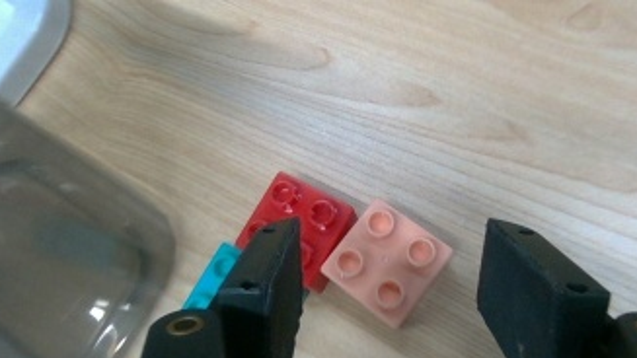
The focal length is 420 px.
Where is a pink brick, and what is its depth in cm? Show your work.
Position in the image: (386, 261)
Edges: (348, 233), (425, 290)
Span in the image = √((425 - 348)² + (290 - 233)²) = 96 px
Physical span ≈ 3.1 cm
Distance = focal length × physical span / span in the image = 420 × 3.1 / 96 = 13.6 cm
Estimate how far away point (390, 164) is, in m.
0.167
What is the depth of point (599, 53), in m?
0.165
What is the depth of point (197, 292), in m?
0.134
